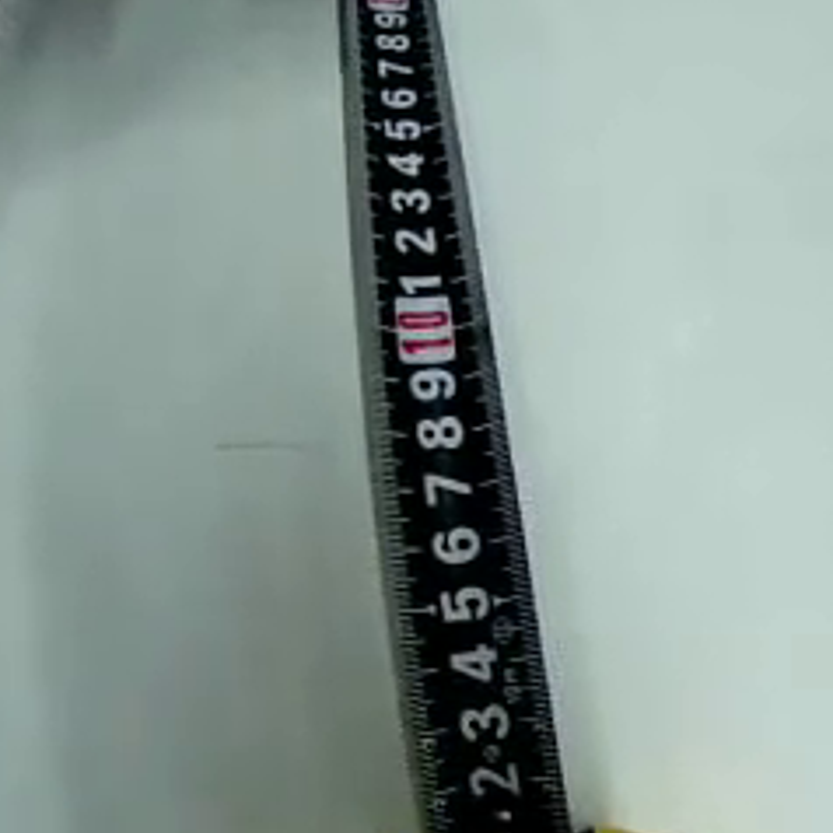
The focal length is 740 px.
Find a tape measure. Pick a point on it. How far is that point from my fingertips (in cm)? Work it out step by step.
Where the fingertips would meet: pixel (544, 829), depth ≈ 12.5 cm
Tape measure: pixel (453, 544), depth ≈ 12.5 cm
Ahead = object depth − fingertip depth = 12.5 − 12.5 = 0.0 cm
Right of the fingertips ≈ -1.6 cm
Down from the fingertips ≈ -5.3 cm
Straight-line distance = √(ahead² + right² + down²) = √(0.0² + (-1.6)² + (-5.3)²) = 5.5 cm
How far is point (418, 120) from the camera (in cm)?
14.8
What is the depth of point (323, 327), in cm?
14.7
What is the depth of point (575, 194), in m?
0.150
